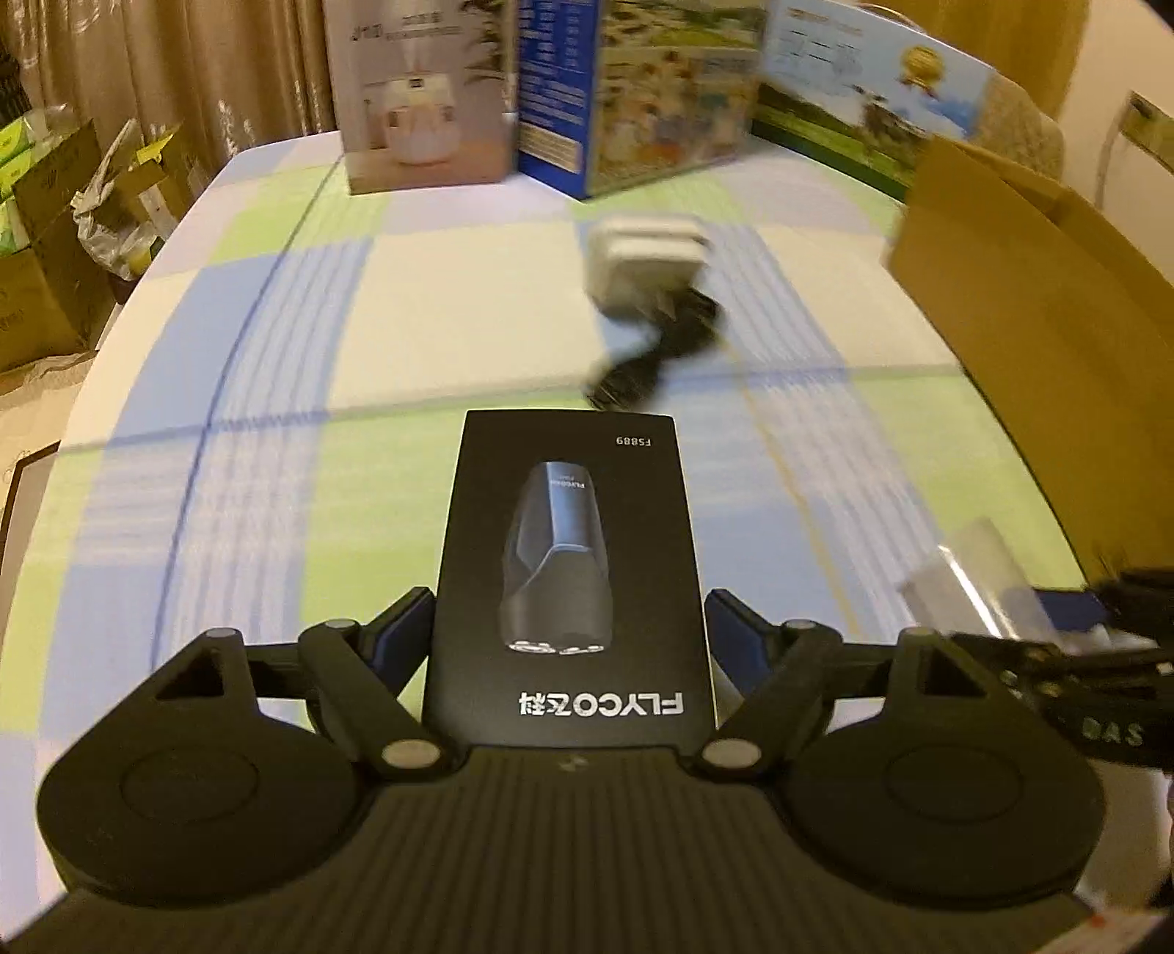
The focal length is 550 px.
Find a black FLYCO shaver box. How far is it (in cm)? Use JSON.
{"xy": [569, 573], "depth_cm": 14.6}
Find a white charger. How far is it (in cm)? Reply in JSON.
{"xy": [646, 261], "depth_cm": 27.1}
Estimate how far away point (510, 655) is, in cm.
13.4
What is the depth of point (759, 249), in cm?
37.4
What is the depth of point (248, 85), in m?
0.981
